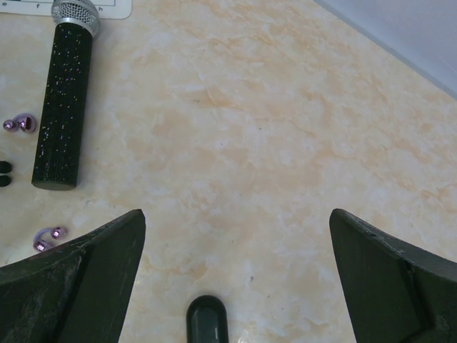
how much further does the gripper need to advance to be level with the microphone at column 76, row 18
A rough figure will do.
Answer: 0.28 m or so.
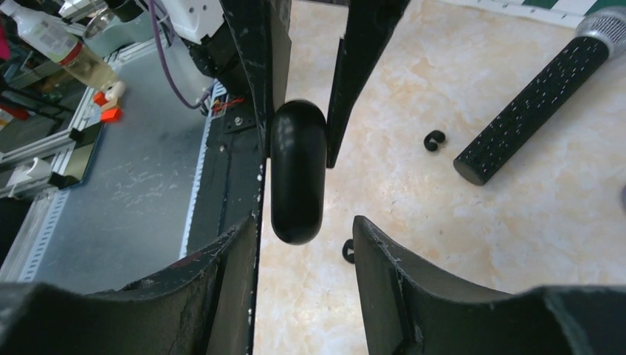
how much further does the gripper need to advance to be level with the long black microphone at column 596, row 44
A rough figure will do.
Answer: 0.23 m or so.
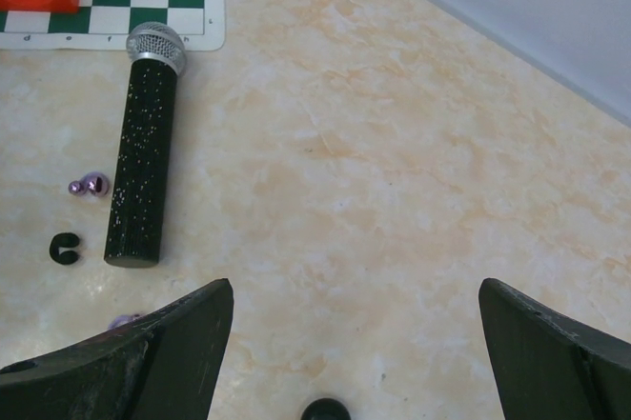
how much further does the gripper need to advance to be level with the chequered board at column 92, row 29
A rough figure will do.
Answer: 0.35 m or so.
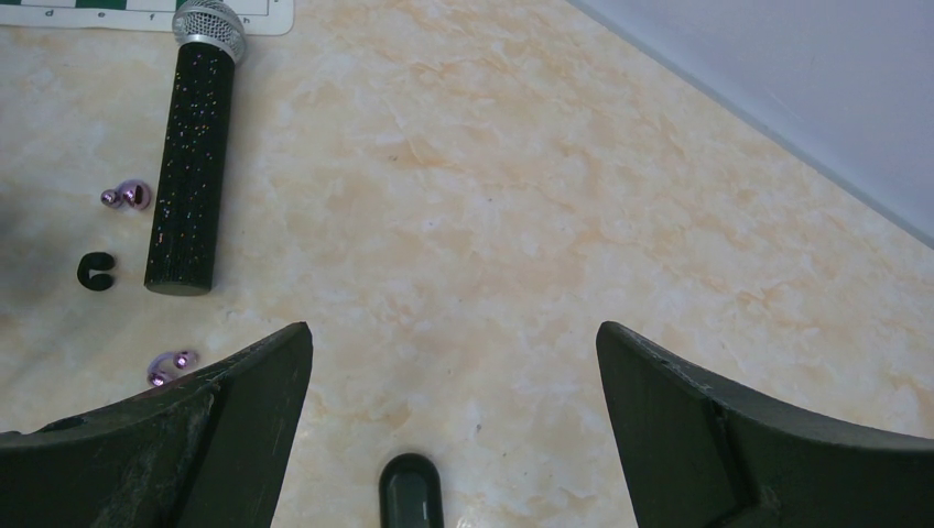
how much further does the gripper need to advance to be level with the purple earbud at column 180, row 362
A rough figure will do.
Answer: 0.07 m or so.
